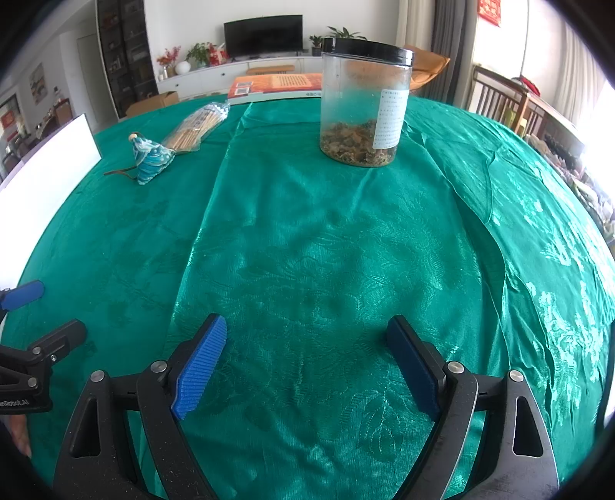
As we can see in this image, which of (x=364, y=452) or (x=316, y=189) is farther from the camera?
(x=316, y=189)

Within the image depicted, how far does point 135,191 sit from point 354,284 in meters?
0.23

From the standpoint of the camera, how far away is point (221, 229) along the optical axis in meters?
0.16

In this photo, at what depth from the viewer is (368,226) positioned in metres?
0.16

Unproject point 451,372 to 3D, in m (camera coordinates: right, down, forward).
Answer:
(0.051, 0.042, 0.064)

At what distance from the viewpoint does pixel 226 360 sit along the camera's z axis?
0.11 meters

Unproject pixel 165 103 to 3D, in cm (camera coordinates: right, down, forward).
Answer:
(-152.0, -164.6, 186.8)

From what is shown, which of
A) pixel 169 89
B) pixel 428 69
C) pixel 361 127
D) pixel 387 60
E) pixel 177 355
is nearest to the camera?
pixel 177 355

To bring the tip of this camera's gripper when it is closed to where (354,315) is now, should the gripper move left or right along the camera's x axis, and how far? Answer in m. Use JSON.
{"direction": "right", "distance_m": 0.025}

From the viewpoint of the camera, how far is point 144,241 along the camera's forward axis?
0.511 feet

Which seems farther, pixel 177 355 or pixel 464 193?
pixel 464 193

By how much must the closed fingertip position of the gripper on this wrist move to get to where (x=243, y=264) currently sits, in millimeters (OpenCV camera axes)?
(-38, -31, 13)

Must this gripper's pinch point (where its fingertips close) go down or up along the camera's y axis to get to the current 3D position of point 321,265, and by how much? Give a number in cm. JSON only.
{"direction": "up", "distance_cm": 3.0}

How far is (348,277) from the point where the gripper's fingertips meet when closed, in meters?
0.03

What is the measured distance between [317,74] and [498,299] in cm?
53.0

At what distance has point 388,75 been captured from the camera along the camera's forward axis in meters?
0.14

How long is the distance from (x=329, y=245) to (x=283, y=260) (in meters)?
0.03

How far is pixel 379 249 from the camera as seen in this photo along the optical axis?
147mm

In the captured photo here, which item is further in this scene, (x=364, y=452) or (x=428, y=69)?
(x=428, y=69)

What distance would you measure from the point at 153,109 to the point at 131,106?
0.38 metres

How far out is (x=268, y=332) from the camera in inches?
4.57

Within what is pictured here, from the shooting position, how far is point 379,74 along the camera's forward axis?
0.14 meters

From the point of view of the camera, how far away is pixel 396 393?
0.09 m

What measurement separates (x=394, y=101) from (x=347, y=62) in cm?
5.1

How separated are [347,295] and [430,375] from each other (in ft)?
0.22

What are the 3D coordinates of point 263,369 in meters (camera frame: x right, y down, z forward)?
(-0.020, 0.055, 0.104)

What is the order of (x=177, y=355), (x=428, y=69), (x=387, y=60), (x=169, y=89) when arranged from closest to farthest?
(x=177, y=355)
(x=387, y=60)
(x=428, y=69)
(x=169, y=89)
